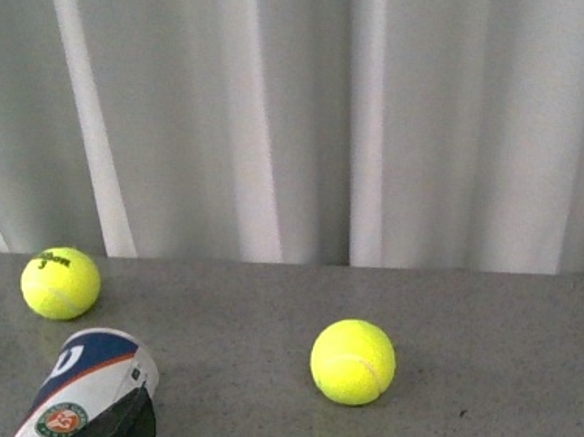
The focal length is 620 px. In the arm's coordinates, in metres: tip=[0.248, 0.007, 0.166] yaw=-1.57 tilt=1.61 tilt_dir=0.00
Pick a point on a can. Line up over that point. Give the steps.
Can: at (72, 395)
Going straight down, the gripper lands: below the image
Offset right in the image: about -0.198 m
Offset up in the image: about 0.242 m
Image right, in the arm's axes = (cos(yaw), sin(yaw)) = (cos(-1.57), sin(-1.57)) = (0.001, -1.000)
Image up, in the arm's axes = (-sin(yaw), cos(yaw)) = (1.000, 0.001)
Move = offset right * image right + offset up * image up = -0.198 * (0.001, -1.000) + 0.242 * (1.000, 0.001) = (0.242, 0.198) m
New position = tip + move = (0.248, 0.007) + (0.242, 0.198) = (0.490, 0.205) m
Length of the move = sqrt(0.242^2 + 0.198^2) = 0.313 m
Lined up already (within 0.02 m)? 0.313 >= 0.02, so no
